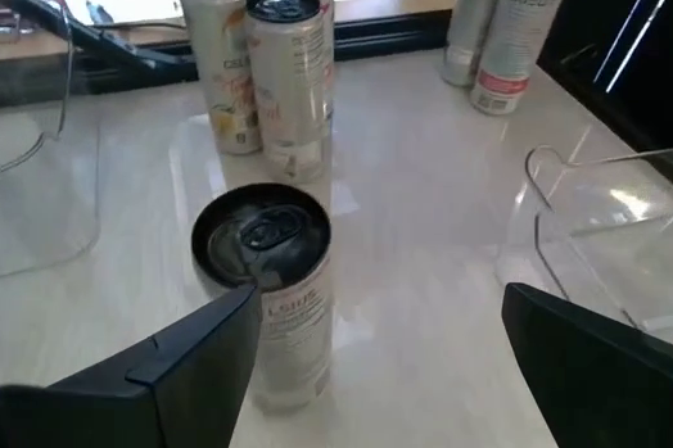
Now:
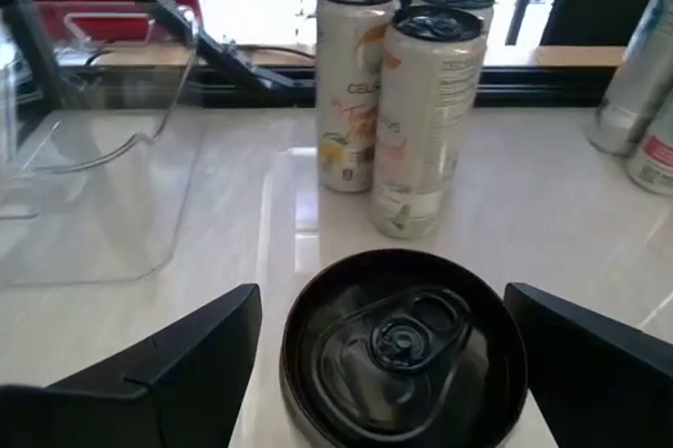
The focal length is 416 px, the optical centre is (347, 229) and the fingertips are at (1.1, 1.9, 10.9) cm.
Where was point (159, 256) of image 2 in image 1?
[87, 237]
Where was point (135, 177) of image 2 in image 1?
[50, 172]
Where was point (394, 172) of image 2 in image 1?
[277, 131]
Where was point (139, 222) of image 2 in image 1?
[62, 210]
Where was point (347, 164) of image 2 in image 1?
[239, 130]
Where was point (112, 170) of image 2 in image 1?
[23, 169]
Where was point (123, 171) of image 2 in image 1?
[36, 168]
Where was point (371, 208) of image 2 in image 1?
[267, 163]
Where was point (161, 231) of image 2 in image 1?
[82, 216]
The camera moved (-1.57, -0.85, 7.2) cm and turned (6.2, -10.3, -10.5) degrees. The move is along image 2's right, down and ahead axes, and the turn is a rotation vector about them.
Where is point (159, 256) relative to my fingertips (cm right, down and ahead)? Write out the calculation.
In image 1: (87, 237)
Lens distortion: small, but the point shifts too little to triangulate reliably
Depth ≈ 30.2 cm
Right of the camera ≈ -13.8 cm
Down from the camera ≈ 2.0 cm
From the fingertips = (right, down, depth) - fingertips = (-13.8, 2.0, 30.2) - (1.1, 1.9, 10.9) = (-14.9, 0.1, 19.3) cm
Between the fingers? no
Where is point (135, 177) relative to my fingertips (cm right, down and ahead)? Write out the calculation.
In image 1: (50, 172)
Lens distortion: small
Corrected for the turn = (50, 172) rotated by (-6.2, 10.3, 10.5) degrees = (163, 180)
Shift in x = 163 - 135 = 28 px
Pixels from centre = 163 - 347 = -184 px
Depth = (focal length × move right - pixels from centre × move ahead) / shift = (416 × (-1.57) - (-184) × 7.2) / 28 = (-653.12 - (-1324.8)) / 28 = 671.68 / 28 = 24.0 cm
Right of the camera ≈ -12.4 cm
Down from the camera ≈ -3.0 cm
From the fingertips = (right, down, depth) - fingertips = (-12.4, -3.0, 24.0) - (1.1, 1.9, 10.9) = (-13.5, -4.9, 13.1) cm
Between the fingers? no
